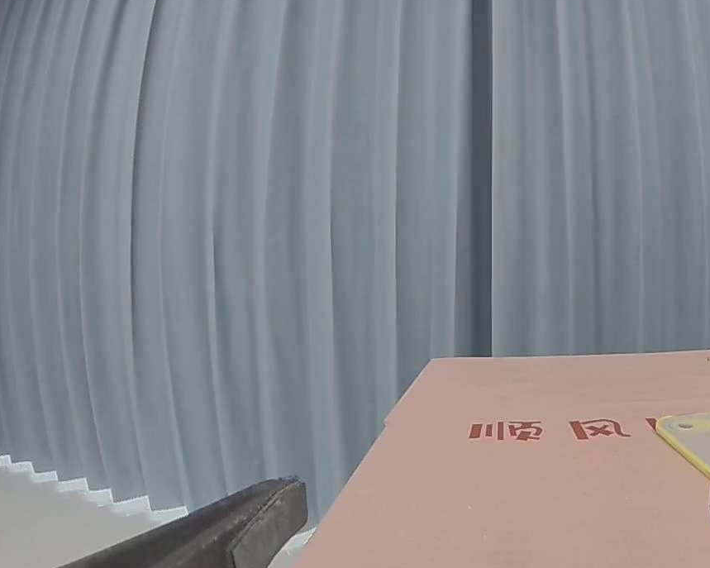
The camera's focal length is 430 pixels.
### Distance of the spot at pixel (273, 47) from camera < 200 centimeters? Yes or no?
yes

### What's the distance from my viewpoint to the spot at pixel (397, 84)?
117.3 centimeters

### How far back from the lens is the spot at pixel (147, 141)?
148.4 centimeters

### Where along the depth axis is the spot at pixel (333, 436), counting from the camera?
130.9 centimeters

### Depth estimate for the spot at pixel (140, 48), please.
149.9 centimeters

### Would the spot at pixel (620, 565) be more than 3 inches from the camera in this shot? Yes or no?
yes

